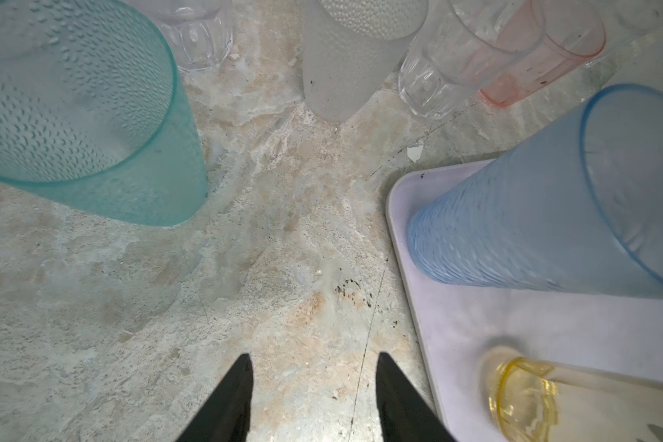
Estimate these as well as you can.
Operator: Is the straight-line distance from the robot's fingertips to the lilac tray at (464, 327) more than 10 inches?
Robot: no
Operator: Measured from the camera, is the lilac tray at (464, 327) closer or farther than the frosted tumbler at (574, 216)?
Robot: farther
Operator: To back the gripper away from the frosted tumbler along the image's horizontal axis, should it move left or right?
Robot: left
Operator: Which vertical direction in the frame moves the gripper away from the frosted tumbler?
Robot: down
